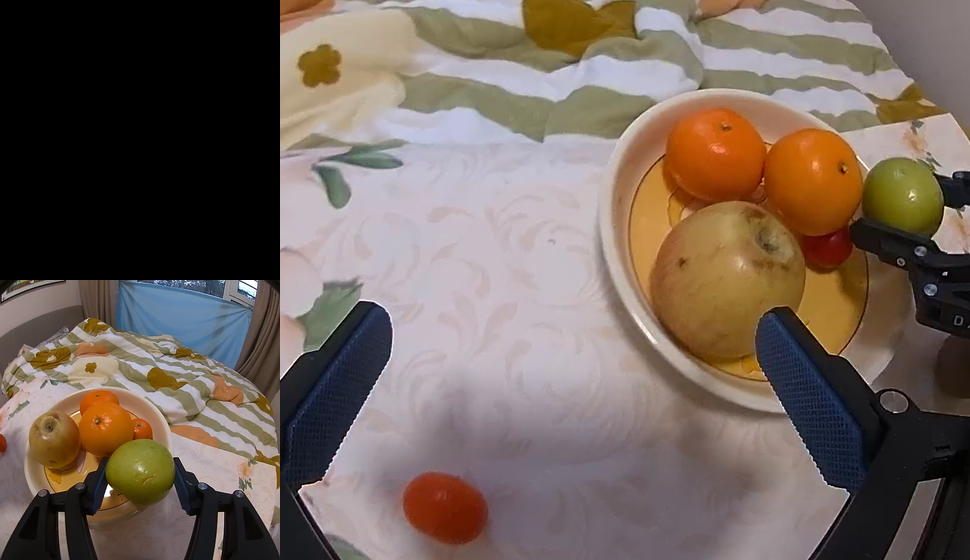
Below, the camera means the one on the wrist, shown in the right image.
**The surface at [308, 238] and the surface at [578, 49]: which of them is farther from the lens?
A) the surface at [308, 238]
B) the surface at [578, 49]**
B

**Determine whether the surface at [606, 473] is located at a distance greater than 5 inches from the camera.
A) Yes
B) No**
A

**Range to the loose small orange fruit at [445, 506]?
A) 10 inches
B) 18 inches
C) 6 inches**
C

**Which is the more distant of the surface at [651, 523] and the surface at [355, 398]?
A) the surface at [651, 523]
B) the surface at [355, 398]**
A

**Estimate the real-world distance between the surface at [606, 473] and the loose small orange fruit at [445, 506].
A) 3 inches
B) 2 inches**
A

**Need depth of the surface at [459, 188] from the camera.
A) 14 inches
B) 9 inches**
B

